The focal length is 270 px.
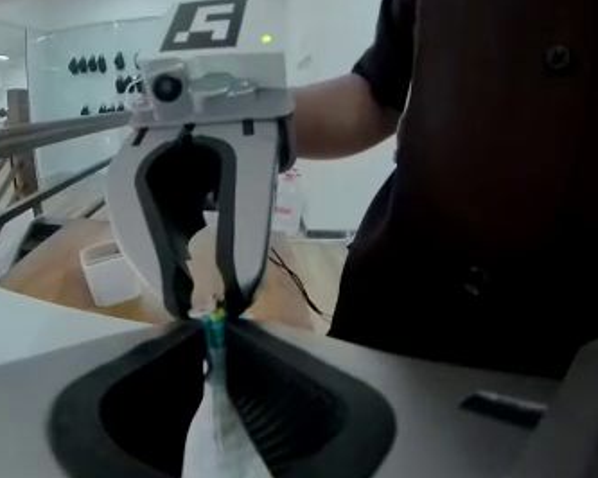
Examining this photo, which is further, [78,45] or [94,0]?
[78,45]

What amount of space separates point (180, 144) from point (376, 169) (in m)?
2.405

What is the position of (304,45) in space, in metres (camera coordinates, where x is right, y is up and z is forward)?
(0.150, 1.734, 2.136)

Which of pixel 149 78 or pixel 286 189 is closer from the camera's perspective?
pixel 149 78

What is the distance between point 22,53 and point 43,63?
1.304 feet

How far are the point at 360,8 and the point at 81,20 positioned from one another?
3.741m

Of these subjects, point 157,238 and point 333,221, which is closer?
point 157,238

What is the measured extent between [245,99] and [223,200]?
0.224ft

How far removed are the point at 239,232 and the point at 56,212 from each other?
10.328 feet

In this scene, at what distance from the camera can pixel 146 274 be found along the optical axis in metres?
0.096

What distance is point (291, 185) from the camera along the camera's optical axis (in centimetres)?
242.9

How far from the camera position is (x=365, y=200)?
2.475 m

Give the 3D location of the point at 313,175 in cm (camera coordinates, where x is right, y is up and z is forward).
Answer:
(13.5, 53.8, 231.8)

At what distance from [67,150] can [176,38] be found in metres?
4.703

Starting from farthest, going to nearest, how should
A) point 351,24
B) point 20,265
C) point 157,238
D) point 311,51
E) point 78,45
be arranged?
1. point 78,45
2. point 311,51
3. point 351,24
4. point 20,265
5. point 157,238

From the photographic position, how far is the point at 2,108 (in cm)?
192.5

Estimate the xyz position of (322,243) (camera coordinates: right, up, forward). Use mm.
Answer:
(213, -42, 2557)

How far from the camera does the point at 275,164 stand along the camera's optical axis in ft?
0.425

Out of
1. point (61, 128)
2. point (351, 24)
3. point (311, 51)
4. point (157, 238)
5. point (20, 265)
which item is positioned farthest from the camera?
point (311, 51)

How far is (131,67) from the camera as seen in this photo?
2.792 meters

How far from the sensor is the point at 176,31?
12.3cm

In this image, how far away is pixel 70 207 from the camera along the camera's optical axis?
7.319 ft

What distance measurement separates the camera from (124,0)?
2018 millimetres
